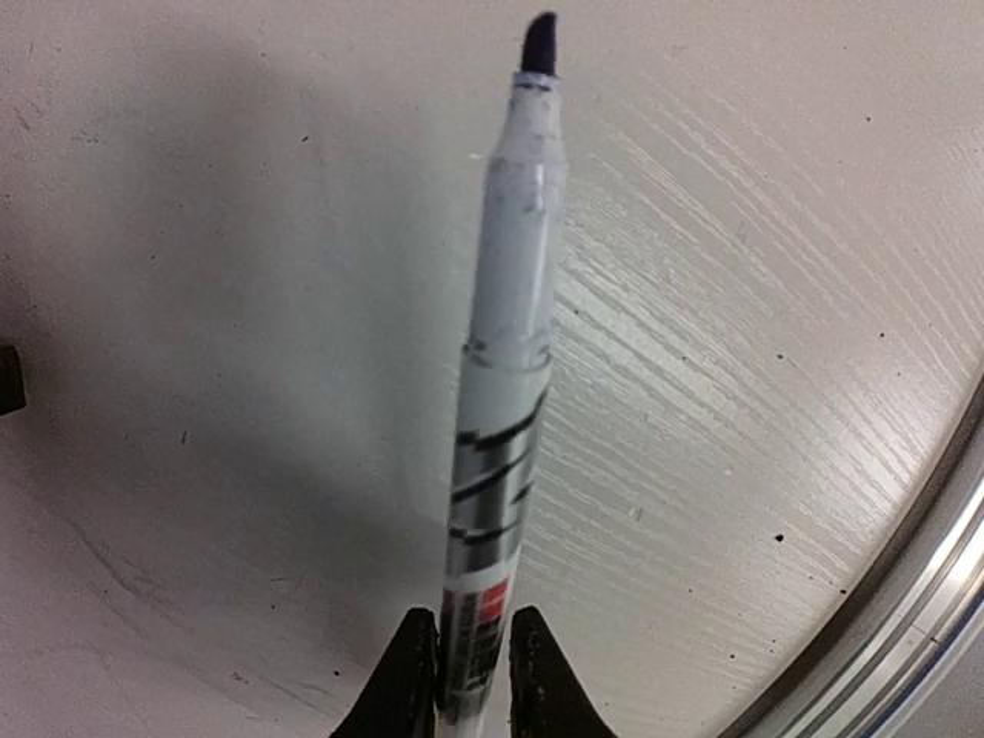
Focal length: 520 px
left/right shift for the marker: 4 mm to the right
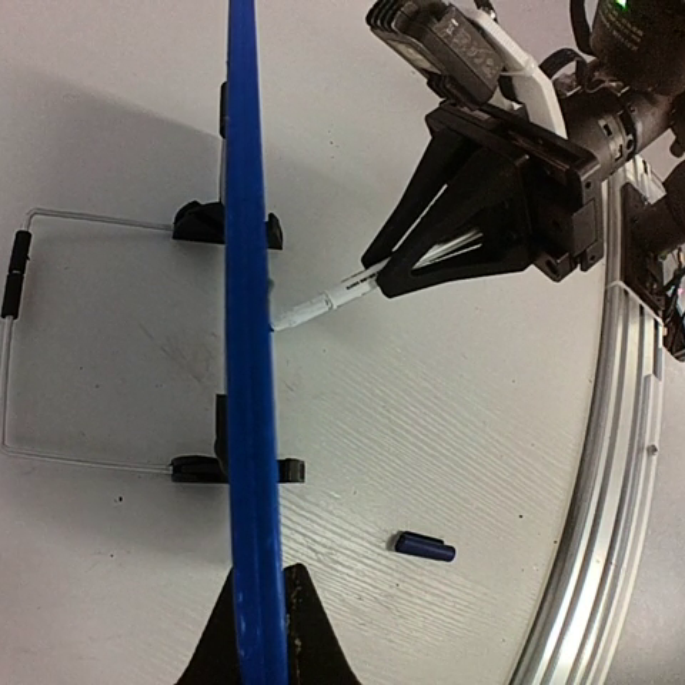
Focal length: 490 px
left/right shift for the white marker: 40 mm to the right
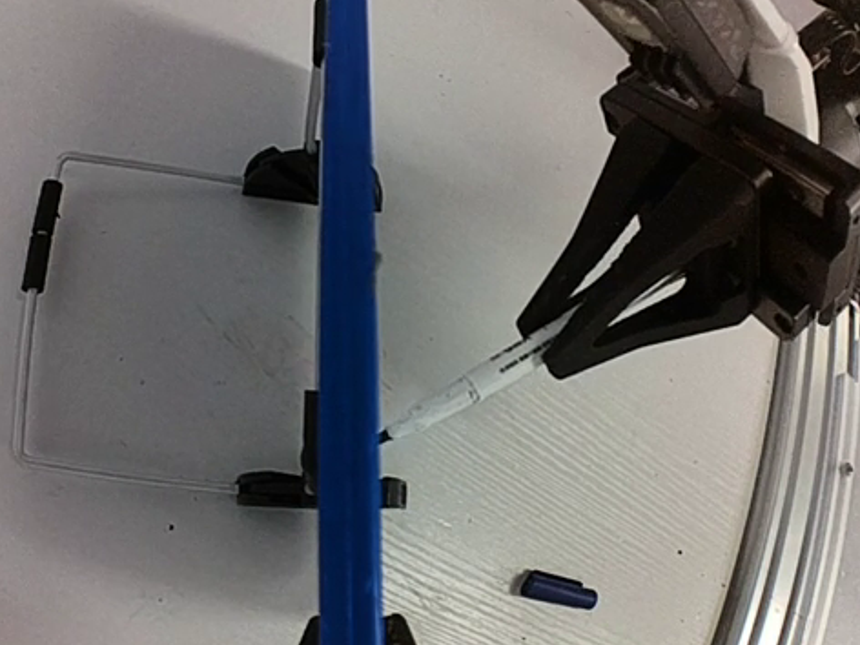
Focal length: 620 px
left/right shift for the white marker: 48 mm to the right
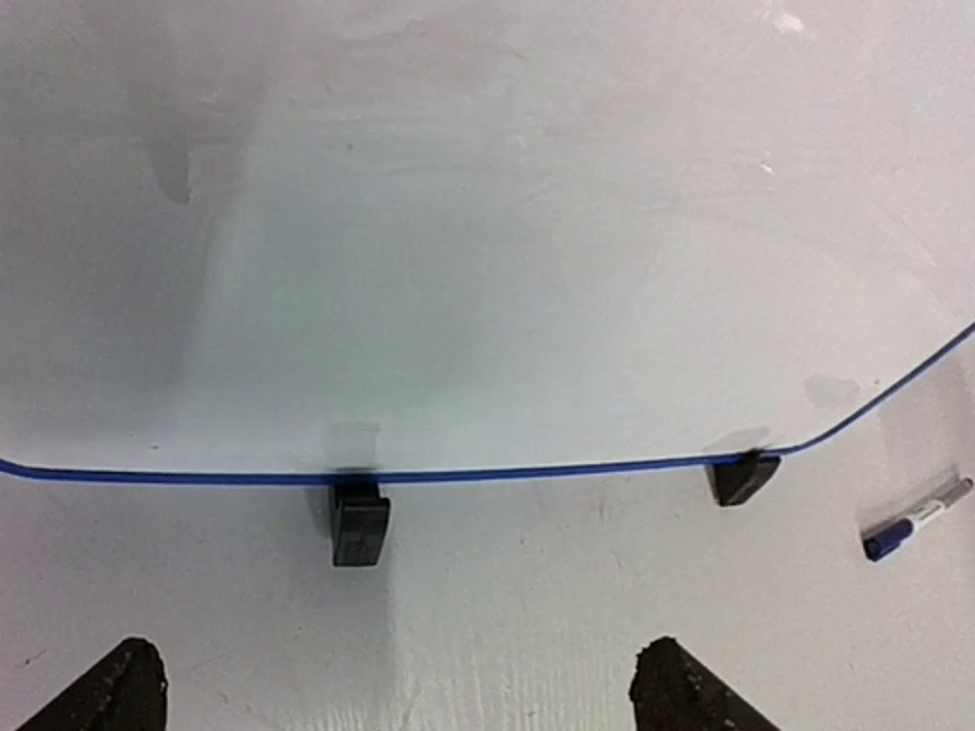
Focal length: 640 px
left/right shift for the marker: 256 mm to the right
